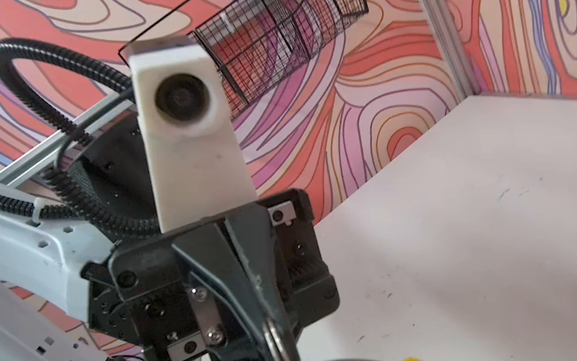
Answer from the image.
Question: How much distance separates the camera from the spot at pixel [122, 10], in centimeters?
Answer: Approximately 67.0 centimeters.

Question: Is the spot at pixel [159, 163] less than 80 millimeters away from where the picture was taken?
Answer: No.

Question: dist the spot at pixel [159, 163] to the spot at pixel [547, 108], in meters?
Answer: Approximately 0.619 meters.

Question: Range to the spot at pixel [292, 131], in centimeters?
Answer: Approximately 76.4 centimeters.

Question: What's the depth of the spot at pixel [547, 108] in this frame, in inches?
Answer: Approximately 21.9 inches.

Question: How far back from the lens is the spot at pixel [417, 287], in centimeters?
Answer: Approximately 44.1 centimeters.

